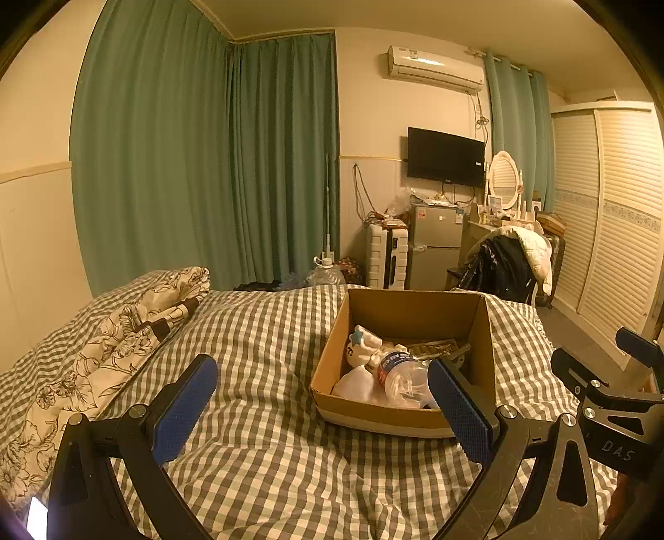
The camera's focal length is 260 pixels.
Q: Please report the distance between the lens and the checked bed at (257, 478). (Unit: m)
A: about 0.200 m
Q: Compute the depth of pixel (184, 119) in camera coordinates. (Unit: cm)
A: about 116.7 cm
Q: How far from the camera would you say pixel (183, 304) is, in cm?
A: about 49.1 cm
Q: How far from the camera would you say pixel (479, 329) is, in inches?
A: about 12.8 in
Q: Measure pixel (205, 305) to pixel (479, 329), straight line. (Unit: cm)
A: about 58.0 cm
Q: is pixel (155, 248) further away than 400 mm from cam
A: yes
